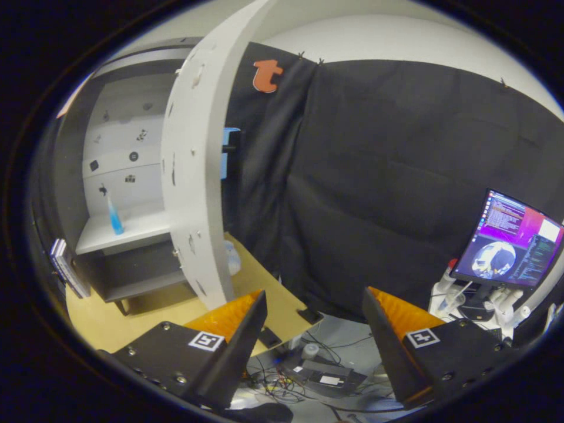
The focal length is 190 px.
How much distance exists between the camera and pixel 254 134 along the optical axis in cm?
100.6

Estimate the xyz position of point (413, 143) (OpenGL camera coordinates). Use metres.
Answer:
(0.550, 0.354, -0.640)

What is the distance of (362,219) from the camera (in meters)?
0.893

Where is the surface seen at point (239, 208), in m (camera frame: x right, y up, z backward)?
(-0.263, 0.024, -1.167)

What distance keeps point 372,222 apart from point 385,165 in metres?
0.324

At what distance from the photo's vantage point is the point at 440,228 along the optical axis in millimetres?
622

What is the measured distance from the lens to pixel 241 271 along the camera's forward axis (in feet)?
2.509

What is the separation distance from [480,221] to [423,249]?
405 mm

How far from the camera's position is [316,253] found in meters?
1.122

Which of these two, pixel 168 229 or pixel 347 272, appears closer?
pixel 168 229

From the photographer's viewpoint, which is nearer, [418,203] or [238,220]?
[418,203]

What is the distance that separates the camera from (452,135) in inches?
19.80

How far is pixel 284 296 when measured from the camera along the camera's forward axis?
25.52 inches

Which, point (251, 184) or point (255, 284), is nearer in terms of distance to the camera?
point (255, 284)

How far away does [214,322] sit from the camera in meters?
0.092

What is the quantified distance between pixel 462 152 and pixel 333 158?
64.2 centimetres

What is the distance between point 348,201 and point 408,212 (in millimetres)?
306

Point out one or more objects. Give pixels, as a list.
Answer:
- lit monitor [515,241]
- grey open-fronted cabinet [111,193]
